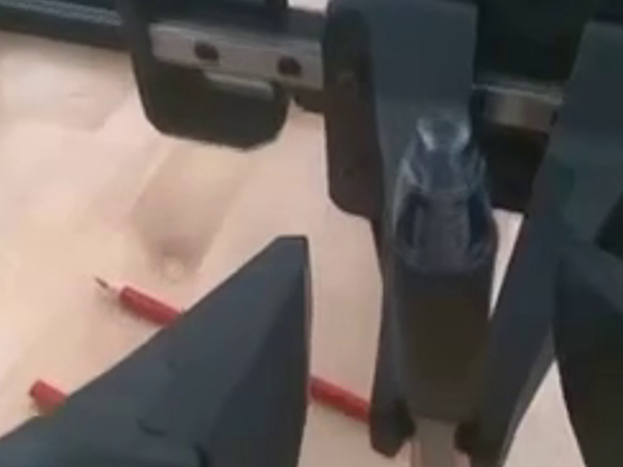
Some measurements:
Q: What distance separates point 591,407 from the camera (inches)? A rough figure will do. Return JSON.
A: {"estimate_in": 4}
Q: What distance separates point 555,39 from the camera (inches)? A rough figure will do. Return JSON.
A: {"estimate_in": 7}
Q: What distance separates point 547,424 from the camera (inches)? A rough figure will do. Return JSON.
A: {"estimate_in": 13}
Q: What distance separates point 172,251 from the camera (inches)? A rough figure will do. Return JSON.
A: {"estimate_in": 16}
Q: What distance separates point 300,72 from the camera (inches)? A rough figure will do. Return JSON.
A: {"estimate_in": 7}
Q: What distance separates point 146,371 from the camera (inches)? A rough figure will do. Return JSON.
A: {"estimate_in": 3}
